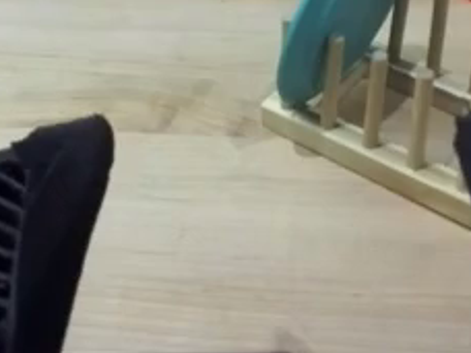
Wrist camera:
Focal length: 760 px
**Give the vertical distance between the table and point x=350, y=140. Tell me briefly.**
Measured up from the table, point x=350, y=140 is at 16mm.

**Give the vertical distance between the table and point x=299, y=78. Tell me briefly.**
Measured up from the table, point x=299, y=78 is at 52mm.

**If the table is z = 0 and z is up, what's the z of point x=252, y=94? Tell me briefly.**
Measured up from the table, point x=252, y=94 is at 0mm.

